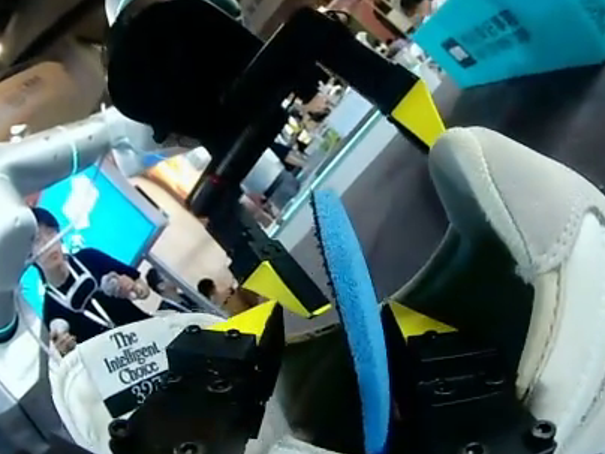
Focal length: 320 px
**Nearer to camera: the point at x=455, y=358, or the point at x=116, y=244?**
the point at x=455, y=358

**What's the camera's distance to the point at x=571, y=224? No need to be exact.**
~52 mm

**What distance separates the point at x=424, y=286 from the camera? No need to be exact.**
~105 mm

**Say which is nearer to the lens: the point at x=509, y=117 or the point at x=433, y=87.**
the point at x=509, y=117

**For this image, determine the depth of the point at x=104, y=200. No need to be exact.**
~1299 mm

